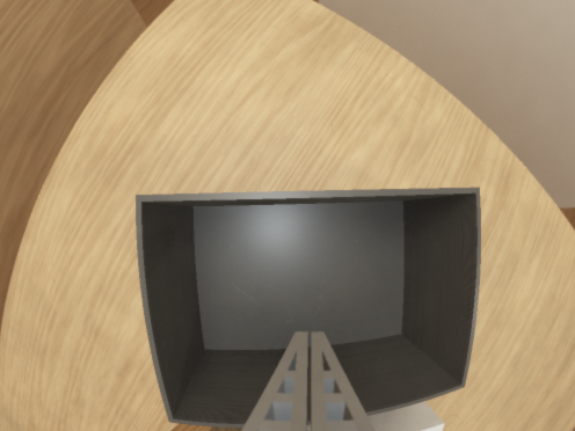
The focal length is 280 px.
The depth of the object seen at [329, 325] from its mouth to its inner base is 8.1 cm.
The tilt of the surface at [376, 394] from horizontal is 90°.
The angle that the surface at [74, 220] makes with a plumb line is 90°.
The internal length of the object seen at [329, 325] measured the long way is 14.9 cm.
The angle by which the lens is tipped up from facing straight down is 4°.
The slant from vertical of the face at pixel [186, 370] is 0°.
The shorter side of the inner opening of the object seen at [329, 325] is 10.4 cm.
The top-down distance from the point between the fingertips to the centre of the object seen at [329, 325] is 1.2 cm.
